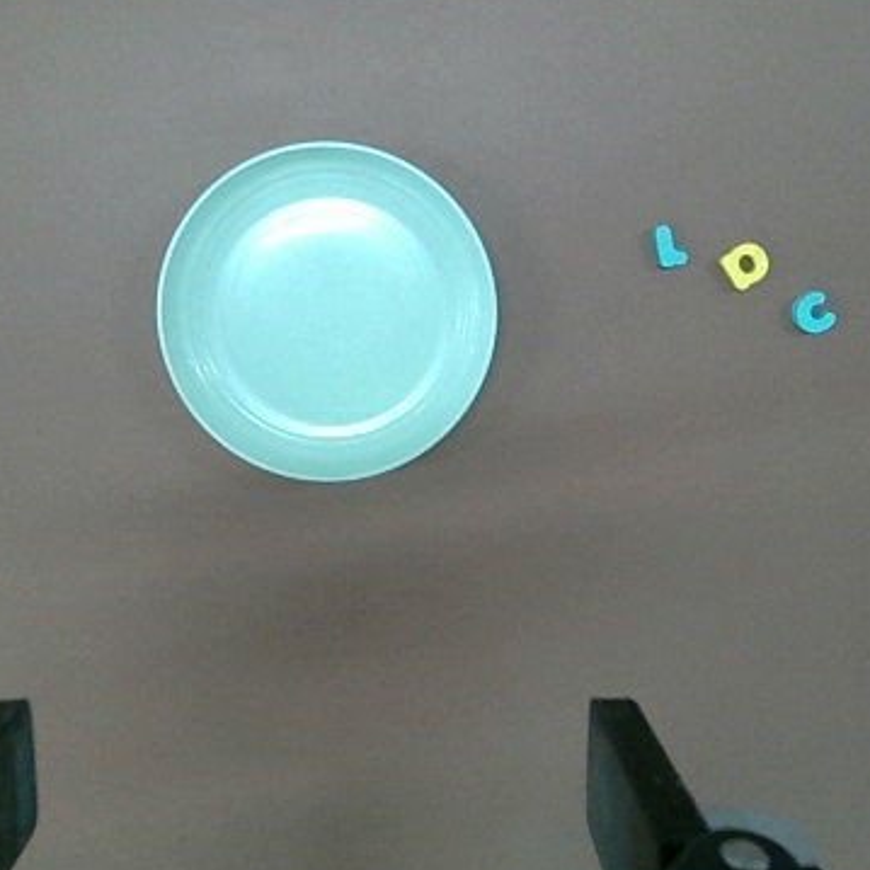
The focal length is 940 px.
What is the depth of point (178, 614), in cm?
59.4
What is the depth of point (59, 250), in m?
0.56
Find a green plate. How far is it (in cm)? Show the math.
Location: (325, 299)
Edges: (158, 312), (495, 312)
Size in pixels = 495 - 158 = 337 px
Physical size ≈ 19.6 cm
Distance from the camera = focal length * physical size / size in pixels = 940 * 19.6 / 337 = 54.7 cm
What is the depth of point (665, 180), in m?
0.56
